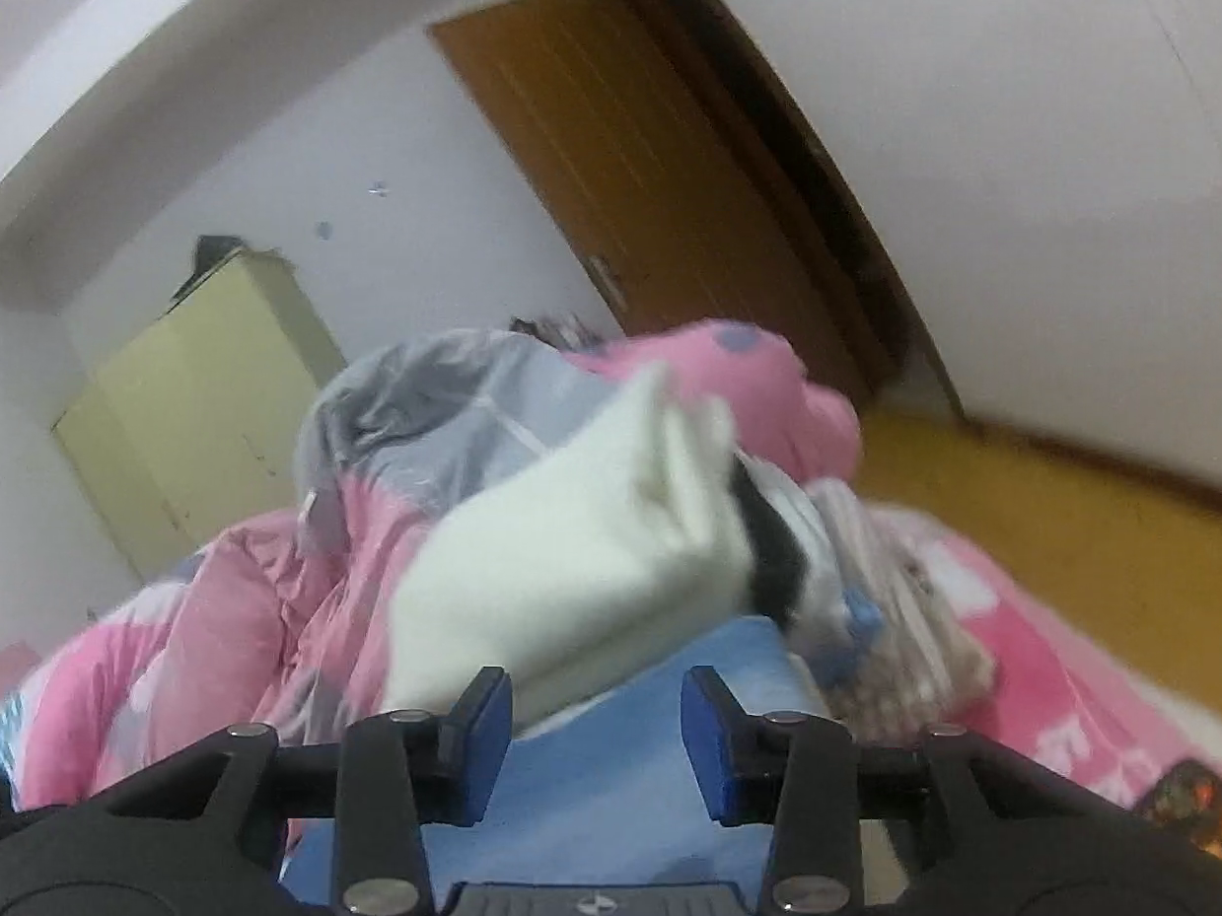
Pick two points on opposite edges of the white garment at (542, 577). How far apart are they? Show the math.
Actual size ≈ 21.9 cm
Edges: (389, 664), (731, 471)
Apparent size = √((731 − 389)² + (664 − 471)²) = 393 px
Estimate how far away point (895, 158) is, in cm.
139.5
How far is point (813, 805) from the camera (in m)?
0.071
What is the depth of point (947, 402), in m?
2.232
